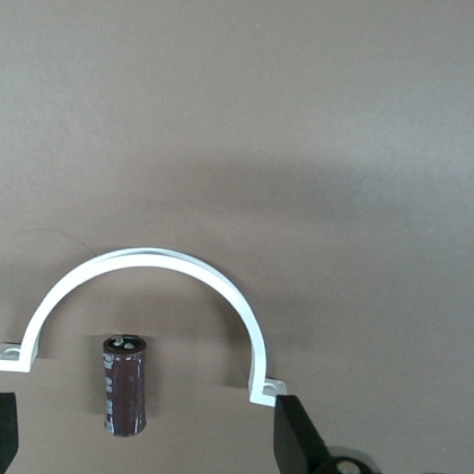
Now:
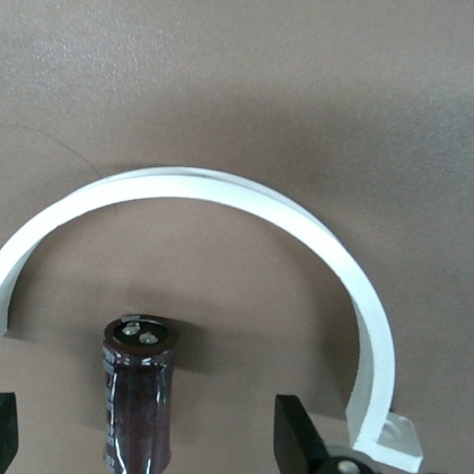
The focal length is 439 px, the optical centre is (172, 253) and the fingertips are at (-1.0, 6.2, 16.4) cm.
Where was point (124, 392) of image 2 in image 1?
[117, 378]
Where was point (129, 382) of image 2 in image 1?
[120, 372]
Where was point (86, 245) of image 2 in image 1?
[88, 296]
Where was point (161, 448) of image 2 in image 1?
[141, 413]
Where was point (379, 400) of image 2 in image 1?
[259, 372]
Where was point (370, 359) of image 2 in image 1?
[252, 348]
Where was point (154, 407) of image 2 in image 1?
[136, 386]
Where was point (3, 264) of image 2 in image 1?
[43, 311]
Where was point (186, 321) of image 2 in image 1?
[150, 336]
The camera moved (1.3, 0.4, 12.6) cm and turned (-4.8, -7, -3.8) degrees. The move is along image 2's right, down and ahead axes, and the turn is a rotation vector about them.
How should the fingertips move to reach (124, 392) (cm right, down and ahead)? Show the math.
In image 1: (117, 378)
Lens distortion: small
With the camera's turn undone = (117, 378) rotated by (4.8, 7, 3.8) degrees = (165, 336)
Shift in y = 336 - 392 = -56 px
Pixels from centre = 336 - 253 = 83 px
Depth = (focal length * move down - pixels from centre * move ahead) / shift = (439 * 0.4 - 83 * 12.6) / (-56) = (175.6 - 1045.8) / (-56) = -870.2 / (-56) = 15.5 cm
Right of the camera = (x - centre x) * depth / focal length = (124 - 172) * 15.5 / 439 = -1.7 cm
Down from the camera = (y - centre y) * depth / focal length = (392 - 253) * 15.5 / 439 = 4.9 cm
From the fingertips = (right, down, depth) - fingertips = (-1.7, 4.9, 15.5) - (-1.0, 6.2, 16.4) = (-0.7, -1.3, -0.9) cm
Would closing now pinch that exact spot? maybe
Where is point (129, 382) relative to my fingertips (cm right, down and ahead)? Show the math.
In image 1: (120, 372)
Lens distortion: small
With the camera's turn undone = (120, 372) rotated by (4.8, 7, 3.8) degrees = (168, 331)
Shift in y = 331 - 382 = -51 px
Pixels from centre = 331 - 253 = 78 px
Depth = (focal length * move down - pixels from centre * move ahead) / shift = (439 * 0.4 - 78 * 12.6) / (-51) = (175.6 - 982.8) / (-51) = -807.2 / (-51) = 15.8 cm
Right of the camera = (x - centre x) * depth / focal length = (129 - 172) * 15.8 / 439 = -1.5 cm
Down from the camera = (y - centre y) * depth / focal length = (382 - 253) * 15.8 / 439 = 4.6 cm
From the fingertips = (right, down, depth) - fingertips = (-1.5, 4.6, 15.8) - (-1.0, 6.2, 16.4) = (-0.5, -1.6, -0.6) cm
Would closing now pinch that exact spot? maybe
